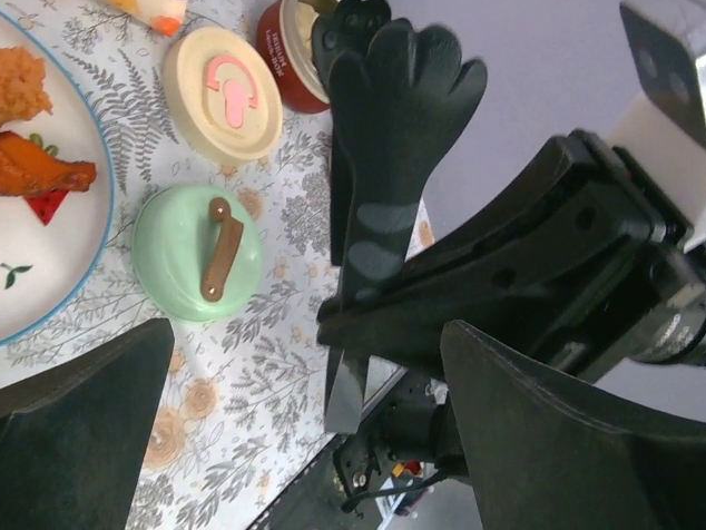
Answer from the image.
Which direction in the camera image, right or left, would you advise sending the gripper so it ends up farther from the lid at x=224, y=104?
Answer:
Right
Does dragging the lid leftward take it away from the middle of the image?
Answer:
Yes
